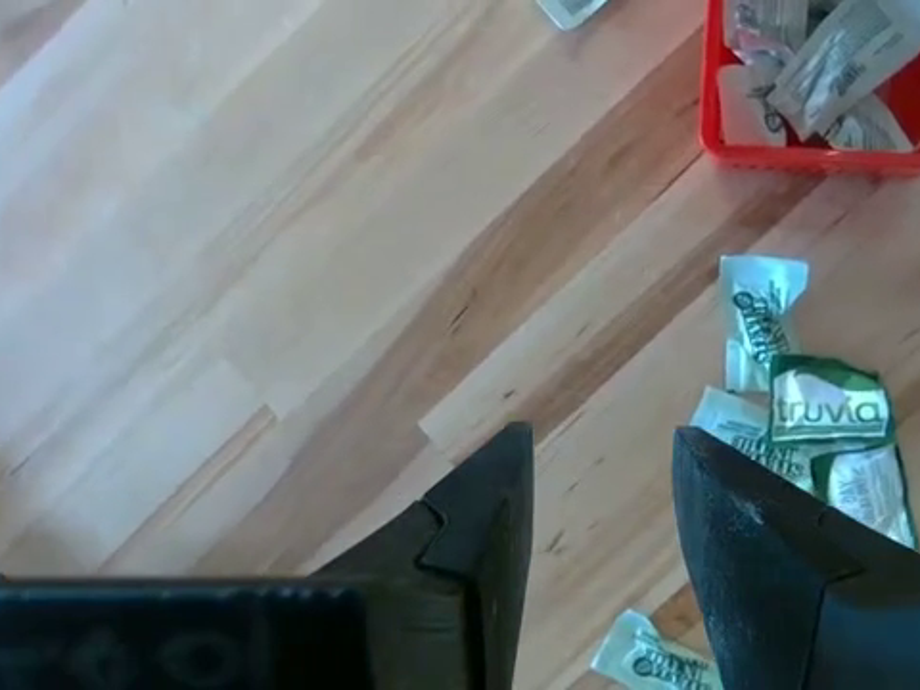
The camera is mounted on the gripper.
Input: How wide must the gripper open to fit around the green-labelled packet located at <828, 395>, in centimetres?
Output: 5
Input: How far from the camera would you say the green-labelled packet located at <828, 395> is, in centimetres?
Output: 26
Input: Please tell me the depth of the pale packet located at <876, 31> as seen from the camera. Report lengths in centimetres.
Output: 23
